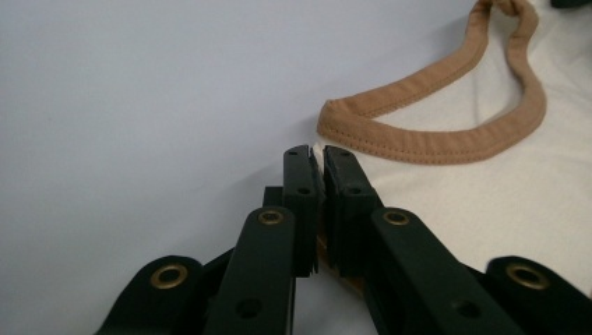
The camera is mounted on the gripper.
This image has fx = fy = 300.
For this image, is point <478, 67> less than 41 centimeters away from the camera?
Yes

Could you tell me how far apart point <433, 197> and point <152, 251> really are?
Around 104 millimeters

